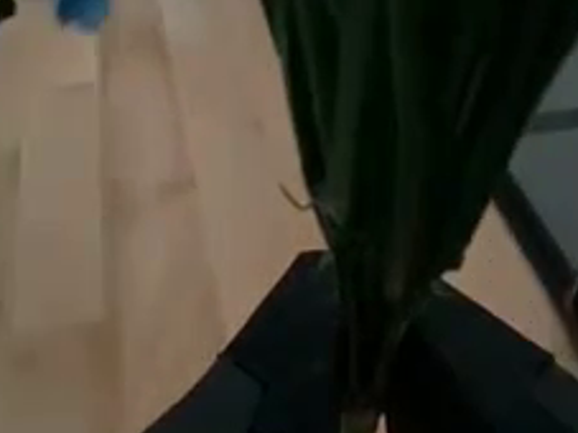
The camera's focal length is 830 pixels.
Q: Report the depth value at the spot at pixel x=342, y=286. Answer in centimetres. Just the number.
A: 8.3
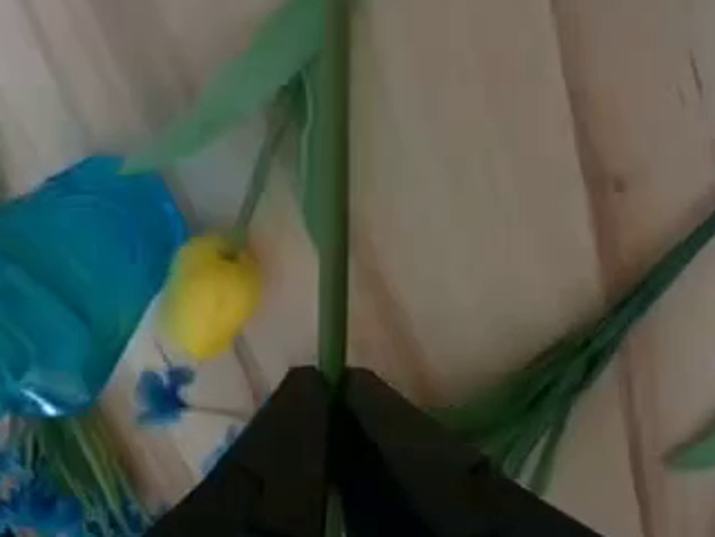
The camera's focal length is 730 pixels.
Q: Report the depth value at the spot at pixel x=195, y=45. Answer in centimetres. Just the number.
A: 23.1
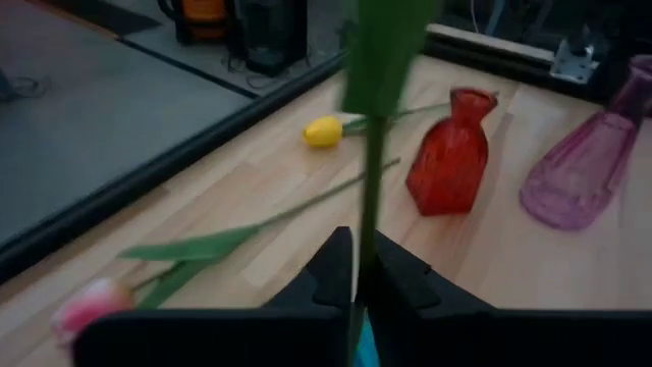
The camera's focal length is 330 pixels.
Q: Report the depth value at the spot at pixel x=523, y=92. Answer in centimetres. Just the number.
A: 50.8
